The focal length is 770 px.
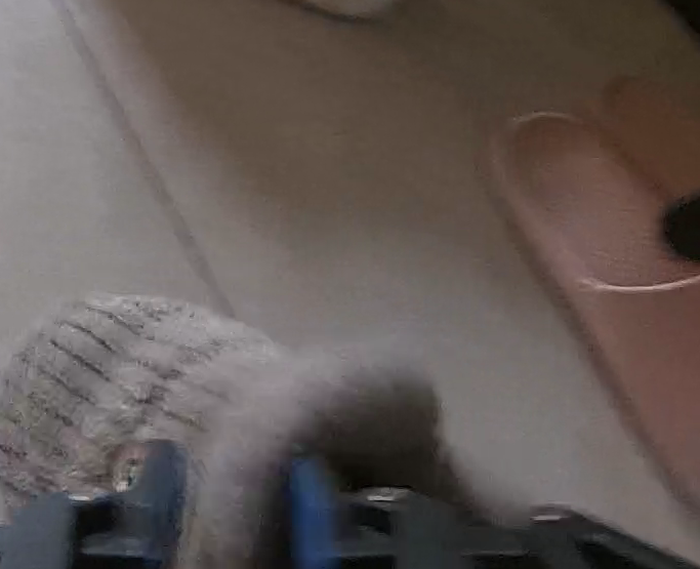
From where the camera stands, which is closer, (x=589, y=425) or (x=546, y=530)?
(x=546, y=530)

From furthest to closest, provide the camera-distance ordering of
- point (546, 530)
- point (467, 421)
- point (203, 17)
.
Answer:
point (203, 17)
point (467, 421)
point (546, 530)

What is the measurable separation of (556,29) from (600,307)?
220mm

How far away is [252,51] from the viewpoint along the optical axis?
0.413 meters

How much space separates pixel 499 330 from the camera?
0.366m

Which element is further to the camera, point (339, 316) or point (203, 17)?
point (203, 17)

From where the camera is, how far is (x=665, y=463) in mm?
351

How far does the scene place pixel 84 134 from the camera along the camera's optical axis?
1.173 ft

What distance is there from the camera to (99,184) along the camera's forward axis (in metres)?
0.346

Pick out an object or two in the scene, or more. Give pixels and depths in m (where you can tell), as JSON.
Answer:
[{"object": "grey knitted slipper", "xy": [121, 378]}, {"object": "pink slippers", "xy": [671, 297], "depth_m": 0.408}]

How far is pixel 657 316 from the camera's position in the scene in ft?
1.301

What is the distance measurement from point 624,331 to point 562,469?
0.273 feet

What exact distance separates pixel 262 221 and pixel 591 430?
0.600 ft

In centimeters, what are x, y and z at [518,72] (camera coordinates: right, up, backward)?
(10.6, 13.0, -46.5)

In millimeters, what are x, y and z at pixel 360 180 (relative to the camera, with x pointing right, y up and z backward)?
(6, 51, -387)

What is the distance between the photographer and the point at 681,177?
1.518 feet

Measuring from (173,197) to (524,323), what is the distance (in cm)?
17.7

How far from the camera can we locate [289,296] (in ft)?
1.130
